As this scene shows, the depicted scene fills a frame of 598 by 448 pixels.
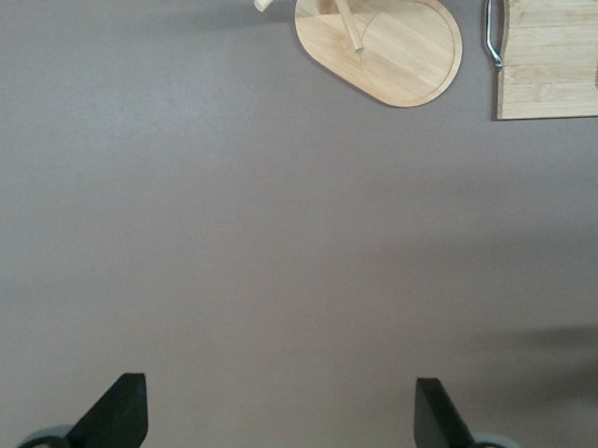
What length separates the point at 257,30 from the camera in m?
0.579

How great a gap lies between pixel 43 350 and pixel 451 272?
59.8 centimetres

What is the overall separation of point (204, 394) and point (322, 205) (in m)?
0.331

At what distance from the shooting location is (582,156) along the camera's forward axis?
0.595 metres

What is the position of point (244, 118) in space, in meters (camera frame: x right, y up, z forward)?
(-0.070, 0.137, 0.600)

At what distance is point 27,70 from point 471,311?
67.8 cm

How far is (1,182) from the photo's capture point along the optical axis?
24.58 inches

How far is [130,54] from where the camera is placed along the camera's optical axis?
589mm

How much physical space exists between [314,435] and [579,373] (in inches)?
15.85

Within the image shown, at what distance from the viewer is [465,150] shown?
1.964 ft

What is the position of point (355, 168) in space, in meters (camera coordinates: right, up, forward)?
(0.075, 0.074, 0.607)

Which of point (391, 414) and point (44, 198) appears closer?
point (44, 198)

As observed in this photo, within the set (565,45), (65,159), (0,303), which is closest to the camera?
(565,45)

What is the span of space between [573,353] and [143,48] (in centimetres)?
72.7

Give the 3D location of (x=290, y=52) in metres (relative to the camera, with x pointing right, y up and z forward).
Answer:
(-0.010, 0.218, 0.583)

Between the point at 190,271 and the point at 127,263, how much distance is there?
0.088m

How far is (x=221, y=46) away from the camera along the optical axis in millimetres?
584

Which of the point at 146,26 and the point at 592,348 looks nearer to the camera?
the point at 146,26

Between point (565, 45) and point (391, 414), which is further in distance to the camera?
point (391, 414)

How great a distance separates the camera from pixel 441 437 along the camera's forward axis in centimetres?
11.7

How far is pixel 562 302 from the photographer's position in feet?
2.076

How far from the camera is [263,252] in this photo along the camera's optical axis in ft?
2.074

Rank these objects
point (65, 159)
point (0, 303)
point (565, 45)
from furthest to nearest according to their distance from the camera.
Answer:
point (0, 303) > point (65, 159) > point (565, 45)
